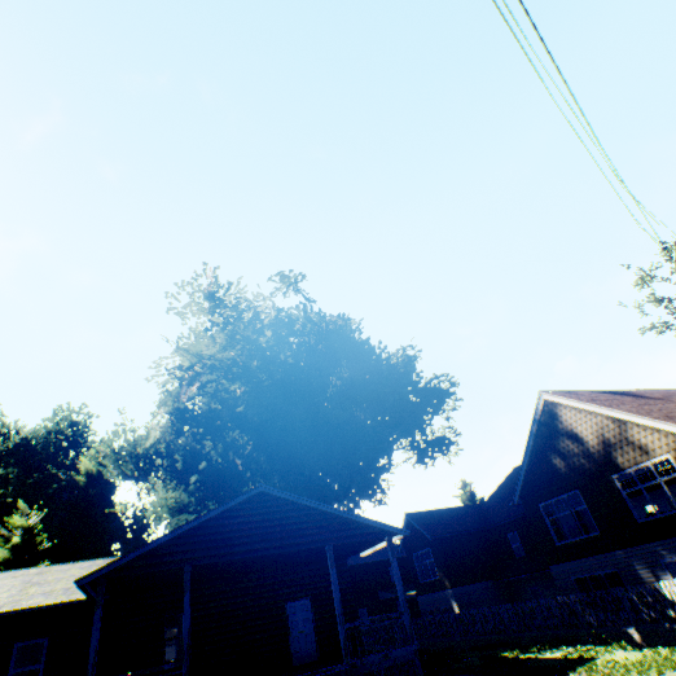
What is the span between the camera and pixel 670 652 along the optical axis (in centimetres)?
1148

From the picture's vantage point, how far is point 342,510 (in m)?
16.0

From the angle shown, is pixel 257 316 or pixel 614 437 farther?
pixel 257 316

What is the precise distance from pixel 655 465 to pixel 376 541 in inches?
658

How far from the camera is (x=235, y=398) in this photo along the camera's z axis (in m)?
28.3

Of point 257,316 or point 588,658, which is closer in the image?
point 588,658

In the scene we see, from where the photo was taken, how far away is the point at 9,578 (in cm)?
1848

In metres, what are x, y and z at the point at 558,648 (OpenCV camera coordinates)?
(8.06, 11.39, 16.02)

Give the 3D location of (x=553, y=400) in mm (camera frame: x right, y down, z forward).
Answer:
(11725, 3450, 23224)

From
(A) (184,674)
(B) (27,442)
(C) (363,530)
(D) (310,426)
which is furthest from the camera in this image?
(B) (27,442)

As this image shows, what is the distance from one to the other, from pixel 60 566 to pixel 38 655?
20.9 feet

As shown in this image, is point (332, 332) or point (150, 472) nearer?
point (150, 472)

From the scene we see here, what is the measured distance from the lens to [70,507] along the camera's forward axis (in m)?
49.7

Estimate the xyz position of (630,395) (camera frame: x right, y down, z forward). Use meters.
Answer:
(16.45, 3.27, 24.16)

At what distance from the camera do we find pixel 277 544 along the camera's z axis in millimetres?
15116

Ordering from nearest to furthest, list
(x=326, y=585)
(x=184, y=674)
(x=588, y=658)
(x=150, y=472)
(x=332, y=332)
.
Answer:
(x=184, y=674), (x=588, y=658), (x=326, y=585), (x=150, y=472), (x=332, y=332)

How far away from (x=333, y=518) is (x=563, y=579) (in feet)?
47.5

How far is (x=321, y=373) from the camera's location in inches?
1294

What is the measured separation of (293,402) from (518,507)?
61.7 ft

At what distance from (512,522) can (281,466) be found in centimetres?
1780

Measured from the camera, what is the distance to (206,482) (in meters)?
27.0

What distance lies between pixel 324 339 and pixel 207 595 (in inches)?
897

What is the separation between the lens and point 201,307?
32.9 metres
